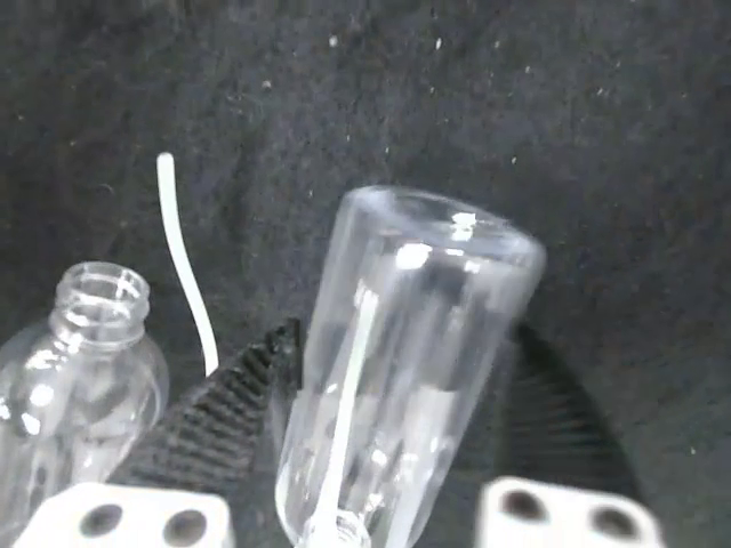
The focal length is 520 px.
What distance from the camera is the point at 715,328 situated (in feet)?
0.459

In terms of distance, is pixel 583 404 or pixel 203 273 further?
pixel 203 273

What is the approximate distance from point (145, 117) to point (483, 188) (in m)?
0.086

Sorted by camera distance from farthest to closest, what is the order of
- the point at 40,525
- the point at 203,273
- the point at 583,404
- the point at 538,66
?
1. the point at 203,273
2. the point at 538,66
3. the point at 583,404
4. the point at 40,525

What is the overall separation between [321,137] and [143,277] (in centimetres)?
6.4

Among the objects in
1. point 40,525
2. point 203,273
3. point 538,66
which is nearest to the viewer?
point 40,525

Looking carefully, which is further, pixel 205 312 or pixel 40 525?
pixel 205 312

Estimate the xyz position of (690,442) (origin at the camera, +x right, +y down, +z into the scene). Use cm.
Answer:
(9.8, 5.1, 15.3)

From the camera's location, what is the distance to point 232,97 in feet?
0.413

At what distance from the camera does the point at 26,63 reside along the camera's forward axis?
126 mm

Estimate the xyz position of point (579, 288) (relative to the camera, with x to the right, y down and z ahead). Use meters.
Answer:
(0.059, 0.005, 0.138)

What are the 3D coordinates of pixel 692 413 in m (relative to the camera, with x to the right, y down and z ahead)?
(0.096, 0.042, 0.149)

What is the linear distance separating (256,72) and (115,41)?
34 millimetres

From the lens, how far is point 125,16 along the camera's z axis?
12.1cm

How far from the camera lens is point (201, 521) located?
75mm

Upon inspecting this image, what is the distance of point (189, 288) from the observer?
145mm

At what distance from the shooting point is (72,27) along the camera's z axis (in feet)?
0.402

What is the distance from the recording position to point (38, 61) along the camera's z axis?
126mm

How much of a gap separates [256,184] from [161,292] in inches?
1.70

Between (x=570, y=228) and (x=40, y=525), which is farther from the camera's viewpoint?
(x=570, y=228)

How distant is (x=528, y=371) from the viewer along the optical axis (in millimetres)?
109

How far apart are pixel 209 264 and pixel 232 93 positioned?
0.046 m
